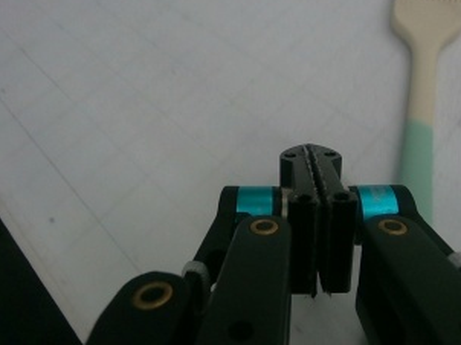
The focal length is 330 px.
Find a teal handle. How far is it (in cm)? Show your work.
Location: (415, 167)
Edges: (400, 171), (431, 172)
Span in pixels = √((431 - 400)² + (172 - 171)²) = 31 px
True span ≈ 1.1 cm
Depth = focal length · true span / span in pixels = 330 · 1.1 / 31 = 11.7 cm
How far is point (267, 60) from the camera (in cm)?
15.4
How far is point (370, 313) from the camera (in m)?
0.07
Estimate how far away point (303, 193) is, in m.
0.08
